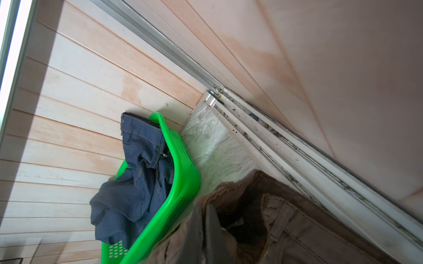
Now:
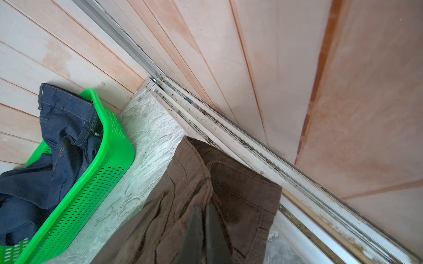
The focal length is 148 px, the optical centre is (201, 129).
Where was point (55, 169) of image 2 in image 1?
[136, 185]
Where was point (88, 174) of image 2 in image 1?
[166, 208]
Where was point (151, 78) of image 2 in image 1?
[209, 91]
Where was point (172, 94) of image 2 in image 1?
[234, 109]
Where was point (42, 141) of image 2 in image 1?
[125, 158]
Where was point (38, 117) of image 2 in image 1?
[121, 140]
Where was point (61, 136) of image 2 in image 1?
[139, 160]
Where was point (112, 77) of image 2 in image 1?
[173, 97]
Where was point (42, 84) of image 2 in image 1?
[122, 114]
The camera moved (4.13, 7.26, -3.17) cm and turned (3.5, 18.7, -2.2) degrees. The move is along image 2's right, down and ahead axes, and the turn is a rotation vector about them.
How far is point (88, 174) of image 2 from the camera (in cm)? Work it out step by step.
In image 1: (166, 208)
Lens distortion: small, but non-square pixels can throw off triangulation
Estimated depth ≈ 24.9 cm
